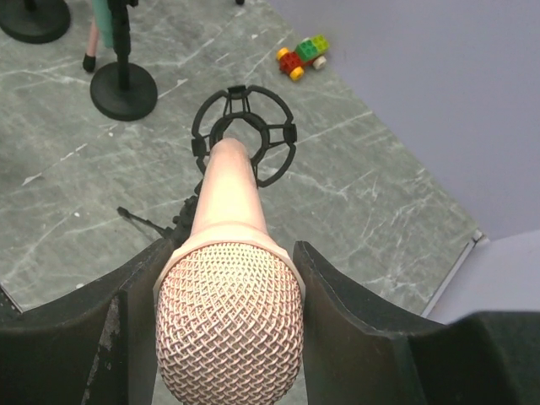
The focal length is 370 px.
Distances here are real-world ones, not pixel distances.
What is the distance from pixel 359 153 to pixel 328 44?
23.5 centimetres

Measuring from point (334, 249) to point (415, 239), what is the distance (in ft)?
0.589

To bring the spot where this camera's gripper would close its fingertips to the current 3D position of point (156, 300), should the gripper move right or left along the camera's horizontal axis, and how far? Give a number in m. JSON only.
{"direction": "left", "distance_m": 0.019}

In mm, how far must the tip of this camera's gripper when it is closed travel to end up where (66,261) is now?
458

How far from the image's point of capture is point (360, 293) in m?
0.091

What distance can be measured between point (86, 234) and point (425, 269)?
1.963 feet

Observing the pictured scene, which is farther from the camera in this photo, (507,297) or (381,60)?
(381,60)

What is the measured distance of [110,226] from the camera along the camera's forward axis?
541mm

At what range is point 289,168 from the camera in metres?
0.675

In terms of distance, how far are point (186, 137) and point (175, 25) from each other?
0.238 meters

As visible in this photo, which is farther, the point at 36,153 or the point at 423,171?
the point at 423,171

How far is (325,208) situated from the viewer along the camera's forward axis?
674 millimetres

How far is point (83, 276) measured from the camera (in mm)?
509

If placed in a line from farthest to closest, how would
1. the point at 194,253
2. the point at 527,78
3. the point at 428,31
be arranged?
the point at 428,31 > the point at 527,78 > the point at 194,253

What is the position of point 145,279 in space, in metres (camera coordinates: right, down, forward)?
(-0.035, 0.021, 0.099)

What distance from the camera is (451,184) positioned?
76.9 cm

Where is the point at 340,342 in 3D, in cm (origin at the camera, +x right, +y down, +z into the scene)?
(1.3, 2.7, 7.1)

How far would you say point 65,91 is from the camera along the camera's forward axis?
57.8cm

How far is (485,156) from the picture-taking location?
680 millimetres

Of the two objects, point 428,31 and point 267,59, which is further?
point 267,59

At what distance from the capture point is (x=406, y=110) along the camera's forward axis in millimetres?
731

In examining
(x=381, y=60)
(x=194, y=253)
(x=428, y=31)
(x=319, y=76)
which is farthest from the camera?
(x=319, y=76)

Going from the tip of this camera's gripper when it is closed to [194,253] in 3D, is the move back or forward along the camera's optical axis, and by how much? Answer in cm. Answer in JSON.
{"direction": "back", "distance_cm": 4.0}

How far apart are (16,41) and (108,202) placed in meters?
0.319

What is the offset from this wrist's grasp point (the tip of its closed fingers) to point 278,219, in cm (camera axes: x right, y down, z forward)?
(2.8, 1.2, 48.8)

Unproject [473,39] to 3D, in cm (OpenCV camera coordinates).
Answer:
(31.0, -24.9, 57.3)

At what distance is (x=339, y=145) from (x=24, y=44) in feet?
1.918
